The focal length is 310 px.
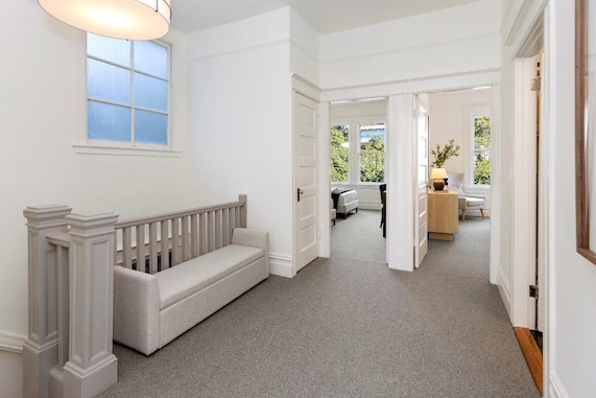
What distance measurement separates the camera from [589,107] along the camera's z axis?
3.58ft

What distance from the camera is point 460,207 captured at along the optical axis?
700cm

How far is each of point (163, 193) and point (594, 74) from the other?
3700 mm

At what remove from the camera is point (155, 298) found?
200 cm

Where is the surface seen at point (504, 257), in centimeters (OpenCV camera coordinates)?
(185, 52, 288)

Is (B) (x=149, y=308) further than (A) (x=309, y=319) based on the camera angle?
No

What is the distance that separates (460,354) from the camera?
2045 mm

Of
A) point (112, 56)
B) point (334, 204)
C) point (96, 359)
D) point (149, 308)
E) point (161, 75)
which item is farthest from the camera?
point (334, 204)

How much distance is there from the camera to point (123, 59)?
323 cm

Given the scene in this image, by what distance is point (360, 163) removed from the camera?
8818 mm

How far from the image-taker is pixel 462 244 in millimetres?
4890

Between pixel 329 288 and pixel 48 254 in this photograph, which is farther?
pixel 329 288

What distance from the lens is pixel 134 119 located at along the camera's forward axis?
133 inches

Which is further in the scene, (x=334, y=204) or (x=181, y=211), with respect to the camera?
(x=334, y=204)

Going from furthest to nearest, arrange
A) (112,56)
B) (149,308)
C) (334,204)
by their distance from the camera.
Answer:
(334,204) > (112,56) > (149,308)

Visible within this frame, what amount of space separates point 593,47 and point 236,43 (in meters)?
3.32

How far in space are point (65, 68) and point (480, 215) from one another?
7940mm

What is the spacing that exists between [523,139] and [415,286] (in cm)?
164

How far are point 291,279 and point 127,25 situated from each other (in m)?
2.66

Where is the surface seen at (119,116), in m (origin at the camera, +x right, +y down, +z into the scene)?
(-1.87, -0.86, 3.21)

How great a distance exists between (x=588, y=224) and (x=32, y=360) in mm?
2772

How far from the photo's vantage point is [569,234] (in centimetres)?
135

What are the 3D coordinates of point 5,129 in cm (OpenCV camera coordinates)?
(-221, -53, 229)
